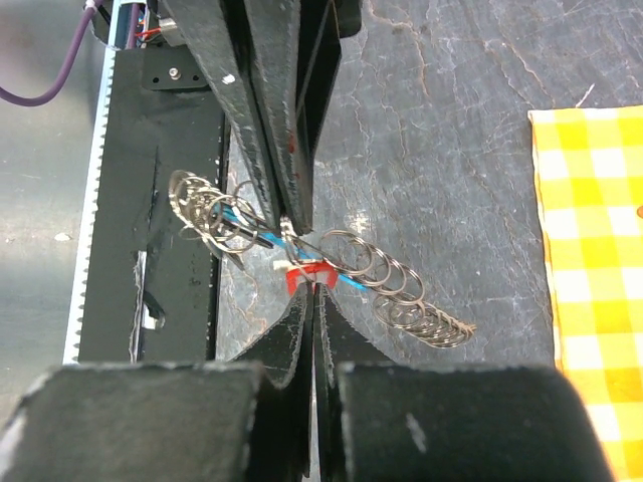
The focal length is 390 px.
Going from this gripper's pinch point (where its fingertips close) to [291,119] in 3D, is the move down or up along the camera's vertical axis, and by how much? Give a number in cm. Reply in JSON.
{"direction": "up", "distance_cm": 5.6}

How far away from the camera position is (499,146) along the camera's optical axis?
343 mm

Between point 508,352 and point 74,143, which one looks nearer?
point 508,352

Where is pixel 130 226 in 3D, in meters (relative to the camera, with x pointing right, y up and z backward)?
(-0.171, 0.014, -0.353)

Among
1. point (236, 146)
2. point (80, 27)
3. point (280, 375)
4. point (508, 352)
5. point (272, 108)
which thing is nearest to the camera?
point (280, 375)

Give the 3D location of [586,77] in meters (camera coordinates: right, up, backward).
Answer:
(0.240, 0.148, -0.350)

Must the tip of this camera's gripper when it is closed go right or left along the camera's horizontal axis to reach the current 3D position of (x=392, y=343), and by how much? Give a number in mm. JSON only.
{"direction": "right", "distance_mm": 60}

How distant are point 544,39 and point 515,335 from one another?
27.4cm

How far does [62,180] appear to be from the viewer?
1.217 feet

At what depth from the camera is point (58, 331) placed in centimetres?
34.0

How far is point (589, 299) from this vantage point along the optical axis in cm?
30.2

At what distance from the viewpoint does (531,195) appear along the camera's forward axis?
33.1 cm

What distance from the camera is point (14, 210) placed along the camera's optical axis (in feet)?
1.208

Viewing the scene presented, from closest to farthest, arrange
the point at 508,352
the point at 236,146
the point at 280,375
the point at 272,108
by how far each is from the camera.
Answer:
the point at 280,375
the point at 272,108
the point at 508,352
the point at 236,146

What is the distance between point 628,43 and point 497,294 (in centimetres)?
26.4

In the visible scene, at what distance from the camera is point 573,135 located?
0.330 meters

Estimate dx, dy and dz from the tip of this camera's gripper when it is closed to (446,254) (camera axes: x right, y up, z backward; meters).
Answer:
(0.108, 0.010, -0.178)

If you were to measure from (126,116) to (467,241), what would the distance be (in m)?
0.338

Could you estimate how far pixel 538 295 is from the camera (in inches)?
12.37

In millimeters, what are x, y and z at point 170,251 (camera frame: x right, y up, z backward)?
(-132, -8, -346)

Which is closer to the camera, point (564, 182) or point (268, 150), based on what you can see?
point (268, 150)

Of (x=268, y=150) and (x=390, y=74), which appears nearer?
(x=268, y=150)

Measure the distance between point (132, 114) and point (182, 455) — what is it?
41.2 centimetres

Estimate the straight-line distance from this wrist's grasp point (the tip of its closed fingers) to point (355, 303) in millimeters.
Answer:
181

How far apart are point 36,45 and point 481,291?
19.77 inches

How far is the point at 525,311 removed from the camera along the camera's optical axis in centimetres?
31.2

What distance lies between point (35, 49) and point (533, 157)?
50.3cm
